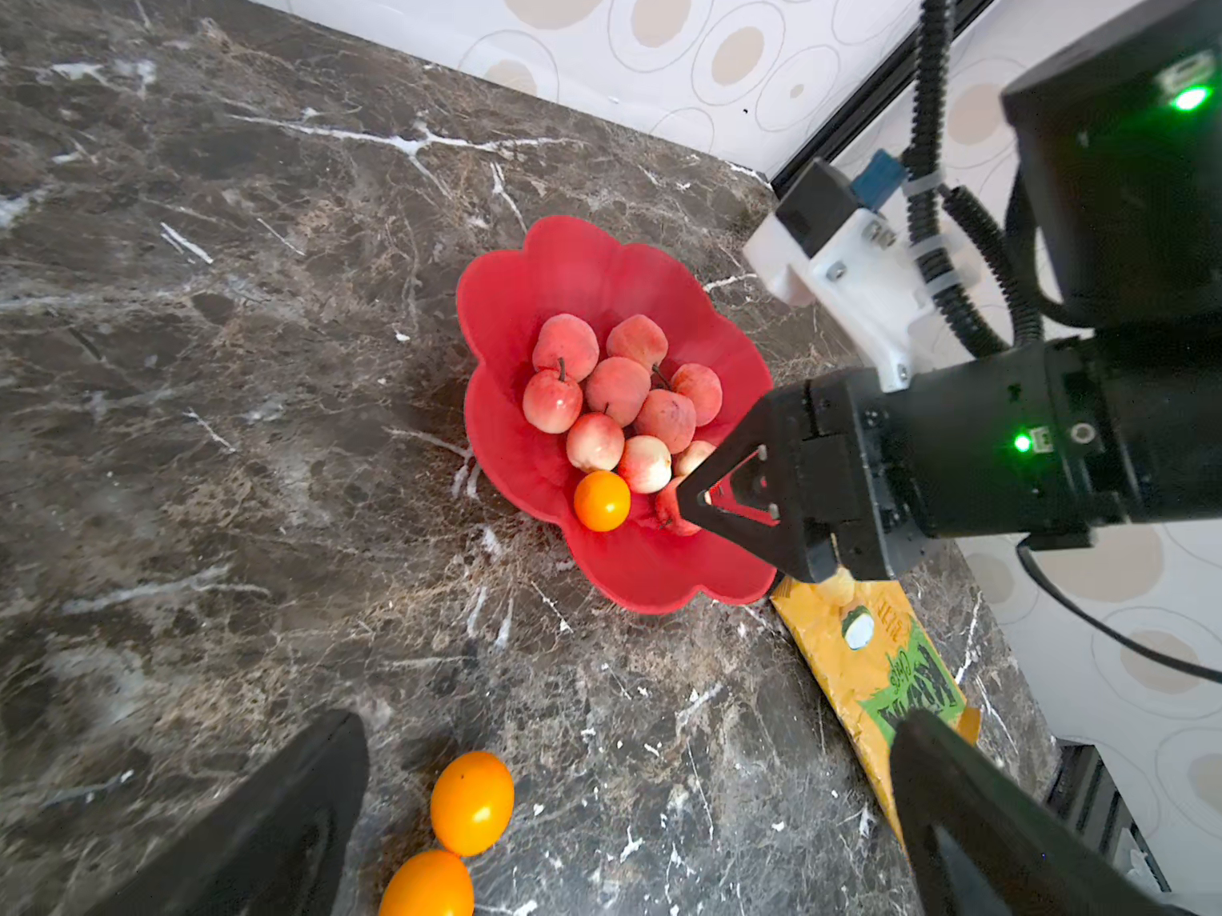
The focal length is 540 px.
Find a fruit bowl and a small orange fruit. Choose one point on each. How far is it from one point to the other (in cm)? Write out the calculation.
Fruit bowl: at (594, 278), depth ≈ 38.1 cm
Small orange fruit: at (470, 798), depth ≈ 21.1 cm
Offset across the image ≈ 24.1 cm
Depth offset = 38.1 − 21.1 = 17.0 cm
Distance = √(offset across the image² + depth offset²) = √(24.1² + 17.0²) = 29.5 cm
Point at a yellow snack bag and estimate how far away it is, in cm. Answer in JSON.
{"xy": [860, 638], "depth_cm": 39.6}
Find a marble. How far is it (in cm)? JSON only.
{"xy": [194, 538], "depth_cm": 21.9}
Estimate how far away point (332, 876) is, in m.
0.085
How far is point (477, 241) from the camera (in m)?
0.375
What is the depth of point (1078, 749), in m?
0.588
